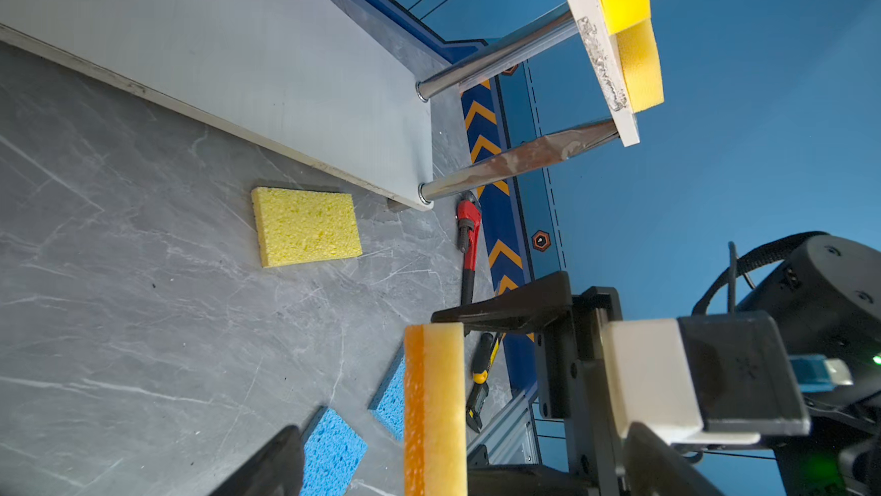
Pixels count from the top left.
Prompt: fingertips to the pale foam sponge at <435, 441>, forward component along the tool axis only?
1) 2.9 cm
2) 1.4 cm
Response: 2

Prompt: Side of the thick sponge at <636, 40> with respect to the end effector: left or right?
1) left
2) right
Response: 2

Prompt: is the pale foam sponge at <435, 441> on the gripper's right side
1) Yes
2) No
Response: 2

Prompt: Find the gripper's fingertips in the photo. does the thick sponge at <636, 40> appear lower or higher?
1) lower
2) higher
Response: 2

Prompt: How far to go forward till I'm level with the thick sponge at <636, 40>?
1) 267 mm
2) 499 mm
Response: 1

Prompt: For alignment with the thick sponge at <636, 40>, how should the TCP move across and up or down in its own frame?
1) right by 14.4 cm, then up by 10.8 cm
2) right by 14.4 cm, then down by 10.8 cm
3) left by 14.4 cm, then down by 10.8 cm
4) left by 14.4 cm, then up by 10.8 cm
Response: 1

